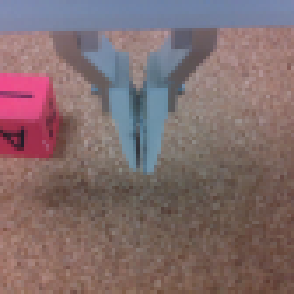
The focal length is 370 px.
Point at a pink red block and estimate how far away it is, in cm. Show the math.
Position in the image: (22, 120)
Opposite edges: (29, 75), (29, 155)
Size in pixels = 155 − 75 = 80 px
Real size ≈ 4.6 cm
Distance = focal length × real size / size in pixels = 370 × 4.6 / 80 = 21.3 cm
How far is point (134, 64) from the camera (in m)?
0.272
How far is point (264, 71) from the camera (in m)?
0.276
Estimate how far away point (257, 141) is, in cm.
23.6
